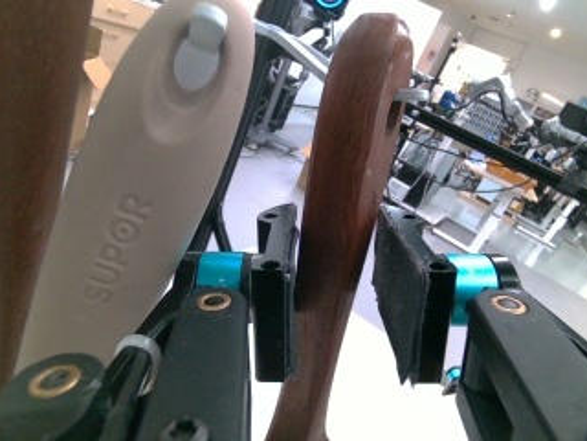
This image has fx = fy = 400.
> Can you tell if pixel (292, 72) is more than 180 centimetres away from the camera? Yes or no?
yes
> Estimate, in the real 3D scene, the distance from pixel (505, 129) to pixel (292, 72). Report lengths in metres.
roughly 2.140 metres
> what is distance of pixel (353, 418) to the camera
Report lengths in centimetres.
roughly 54.7 centimetres
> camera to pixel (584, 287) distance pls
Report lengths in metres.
roughly 3.889 metres
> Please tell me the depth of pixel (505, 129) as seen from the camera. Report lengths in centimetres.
roughly 342.3 centimetres
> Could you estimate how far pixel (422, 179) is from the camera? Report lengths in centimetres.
roughly 363.9 centimetres
